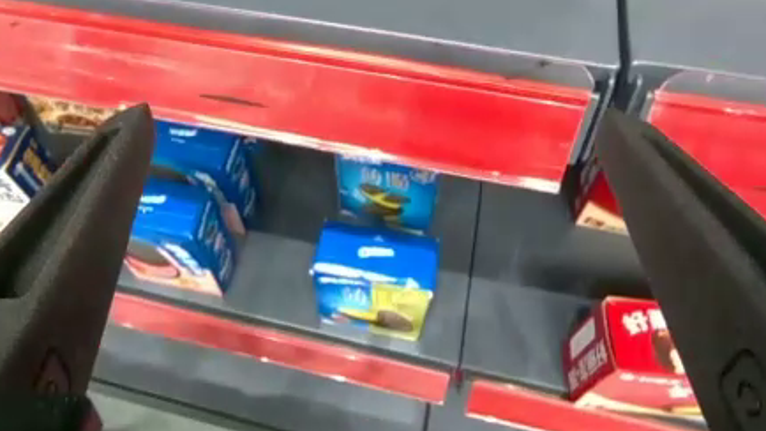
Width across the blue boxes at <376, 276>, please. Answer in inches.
4.0 inches

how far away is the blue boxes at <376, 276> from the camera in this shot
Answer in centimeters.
47.7 centimeters

